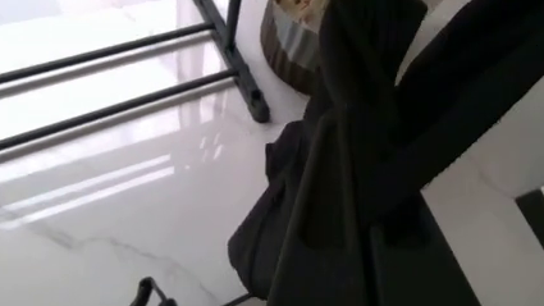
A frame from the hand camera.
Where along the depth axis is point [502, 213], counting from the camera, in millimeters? 998 millimeters
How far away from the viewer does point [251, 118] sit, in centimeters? 95.5 centimeters
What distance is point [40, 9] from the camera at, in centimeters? 93.5 centimeters
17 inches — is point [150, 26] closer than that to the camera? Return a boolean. false
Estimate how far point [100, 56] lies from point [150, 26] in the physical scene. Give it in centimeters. 14.2 centimeters
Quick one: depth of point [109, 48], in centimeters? 91.0 centimeters
